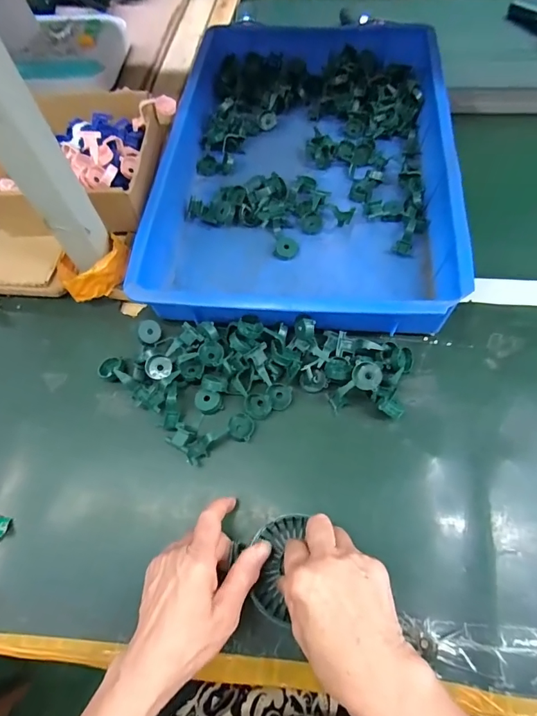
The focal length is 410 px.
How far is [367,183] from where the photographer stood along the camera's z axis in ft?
1.805

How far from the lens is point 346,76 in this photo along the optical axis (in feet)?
2.001

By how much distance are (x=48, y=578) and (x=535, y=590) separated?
45.3cm

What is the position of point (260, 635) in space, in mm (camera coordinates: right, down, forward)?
(-7, 249, 364)

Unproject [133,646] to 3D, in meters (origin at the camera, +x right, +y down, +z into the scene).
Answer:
(-0.101, 0.217, 0.305)

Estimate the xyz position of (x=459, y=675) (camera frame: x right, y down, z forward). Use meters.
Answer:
(0.162, 0.269, 0.343)

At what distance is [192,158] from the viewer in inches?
23.22

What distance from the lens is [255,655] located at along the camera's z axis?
35.8cm

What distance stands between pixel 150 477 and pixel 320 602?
0.216 m

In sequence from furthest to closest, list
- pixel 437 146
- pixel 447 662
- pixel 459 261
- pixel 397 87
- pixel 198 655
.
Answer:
1. pixel 397 87
2. pixel 437 146
3. pixel 459 261
4. pixel 447 662
5. pixel 198 655

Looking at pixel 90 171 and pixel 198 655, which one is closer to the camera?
pixel 198 655

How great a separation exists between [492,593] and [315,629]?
19.2cm

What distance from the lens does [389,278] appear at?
497 millimetres

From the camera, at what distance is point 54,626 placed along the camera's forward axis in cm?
37.5

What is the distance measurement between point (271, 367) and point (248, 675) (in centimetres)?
28.2

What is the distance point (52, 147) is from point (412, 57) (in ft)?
1.894

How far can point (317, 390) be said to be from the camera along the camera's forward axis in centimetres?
44.9

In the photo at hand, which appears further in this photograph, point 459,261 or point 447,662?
point 459,261

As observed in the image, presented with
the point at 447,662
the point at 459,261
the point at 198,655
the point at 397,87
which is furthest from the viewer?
the point at 397,87

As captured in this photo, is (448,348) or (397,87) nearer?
(448,348)

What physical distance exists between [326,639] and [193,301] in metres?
0.341

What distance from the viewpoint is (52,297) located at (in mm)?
522

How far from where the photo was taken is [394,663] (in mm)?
269
